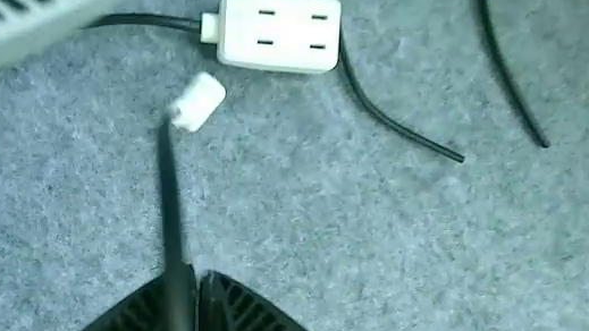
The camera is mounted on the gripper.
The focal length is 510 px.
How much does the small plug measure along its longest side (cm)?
2.7
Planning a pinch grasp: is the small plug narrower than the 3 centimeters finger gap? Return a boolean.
True
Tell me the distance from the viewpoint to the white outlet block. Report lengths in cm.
20.7
